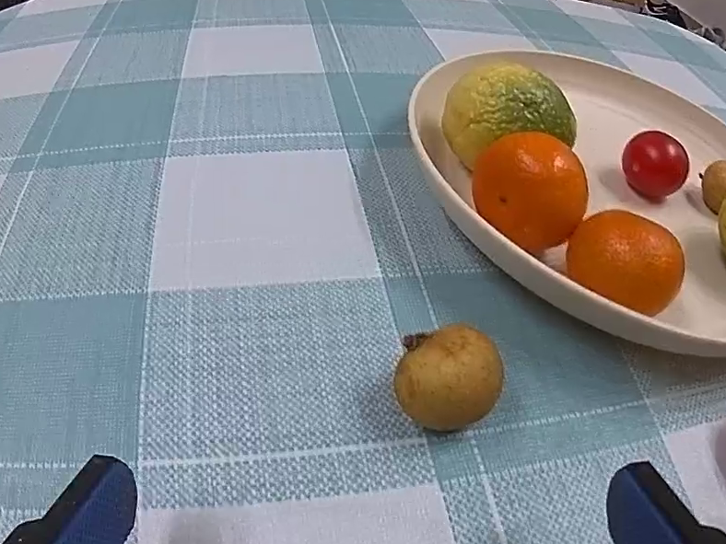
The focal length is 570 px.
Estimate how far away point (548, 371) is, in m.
0.212
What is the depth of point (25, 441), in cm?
16.5
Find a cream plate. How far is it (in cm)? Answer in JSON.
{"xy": [663, 341], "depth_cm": 19.3}
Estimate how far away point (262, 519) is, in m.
0.162
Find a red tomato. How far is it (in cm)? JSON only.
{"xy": [654, 164], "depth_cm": 27.5}
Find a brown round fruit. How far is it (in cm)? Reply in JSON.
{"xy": [449, 377], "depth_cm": 16.9}
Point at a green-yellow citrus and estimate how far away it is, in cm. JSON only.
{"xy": [507, 113], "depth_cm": 24.4}
